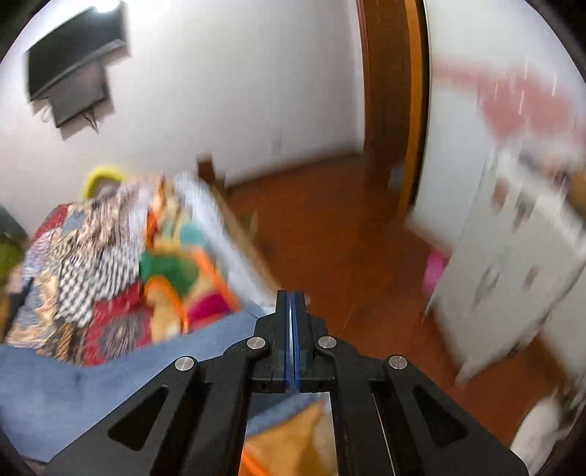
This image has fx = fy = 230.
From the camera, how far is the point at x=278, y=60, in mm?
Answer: 1222 mm.
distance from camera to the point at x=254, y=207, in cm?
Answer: Roughly 142.8 cm from the viewpoint.
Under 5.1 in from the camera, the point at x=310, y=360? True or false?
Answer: True
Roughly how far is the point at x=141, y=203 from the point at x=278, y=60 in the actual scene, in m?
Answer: Approximately 1.428 m.
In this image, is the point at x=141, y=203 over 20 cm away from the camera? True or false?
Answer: True
